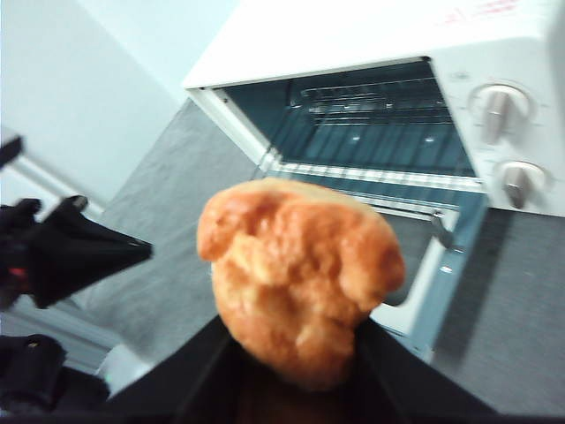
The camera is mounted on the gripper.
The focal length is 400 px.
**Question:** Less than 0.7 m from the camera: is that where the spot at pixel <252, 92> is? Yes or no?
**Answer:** Yes

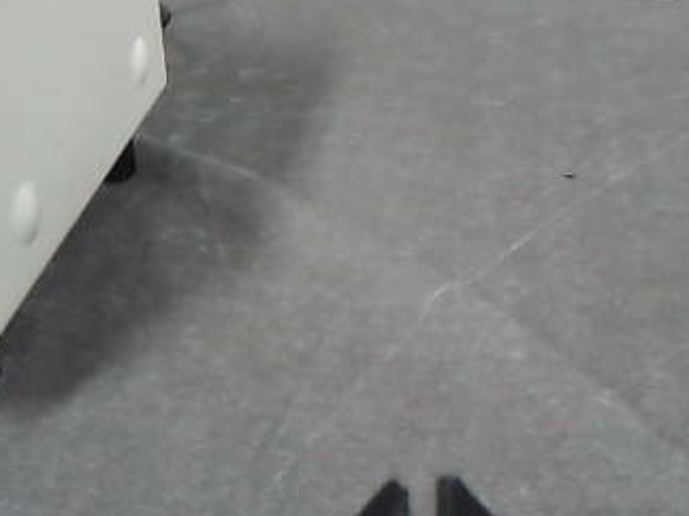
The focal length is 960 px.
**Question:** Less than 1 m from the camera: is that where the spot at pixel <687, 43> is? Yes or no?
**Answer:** Yes

